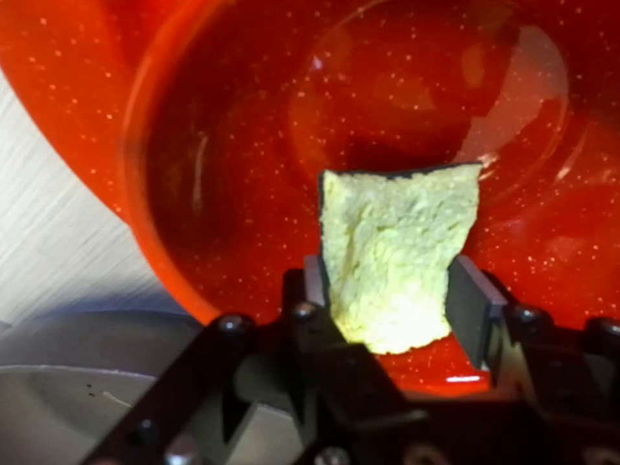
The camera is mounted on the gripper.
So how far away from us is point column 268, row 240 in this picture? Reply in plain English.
From where the picture was taken, point column 268, row 240 is about 18.1 cm away.
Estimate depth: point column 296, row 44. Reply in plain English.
The distance from the camera to point column 296, row 44 comes out to 14.4 cm.
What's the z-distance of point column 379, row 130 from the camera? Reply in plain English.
The image puts point column 379, row 130 at a depth of 16.8 cm.
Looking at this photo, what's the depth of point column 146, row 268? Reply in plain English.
In this image, the depth of point column 146, row 268 is roughly 23.1 cm.
